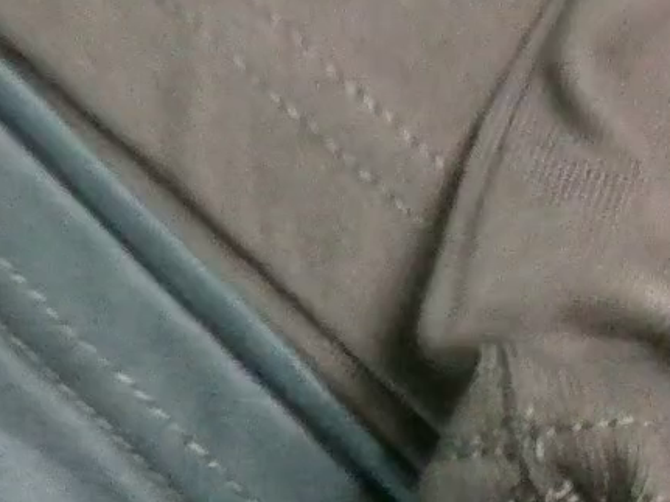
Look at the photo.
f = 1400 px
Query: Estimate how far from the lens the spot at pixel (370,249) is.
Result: approx. 15.9 cm
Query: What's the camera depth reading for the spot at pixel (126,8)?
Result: approx. 15.6 cm
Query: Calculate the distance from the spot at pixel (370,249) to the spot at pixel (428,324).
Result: approx. 1.0 cm
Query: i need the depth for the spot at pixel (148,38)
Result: approx. 15.6 cm
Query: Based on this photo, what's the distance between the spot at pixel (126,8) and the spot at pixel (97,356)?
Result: approx. 3.9 cm
